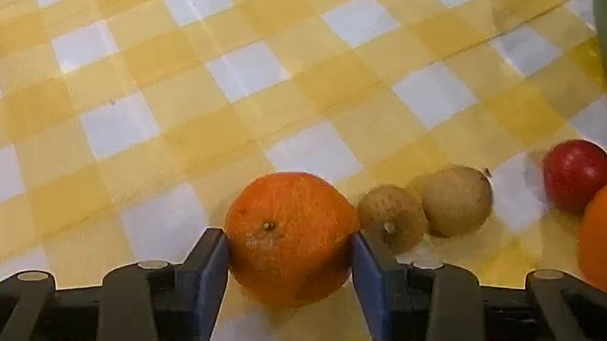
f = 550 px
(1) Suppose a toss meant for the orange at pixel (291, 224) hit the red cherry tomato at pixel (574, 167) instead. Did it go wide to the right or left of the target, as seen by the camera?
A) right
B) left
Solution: A
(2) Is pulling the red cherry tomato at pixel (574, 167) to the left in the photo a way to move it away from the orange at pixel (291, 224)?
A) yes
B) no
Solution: B
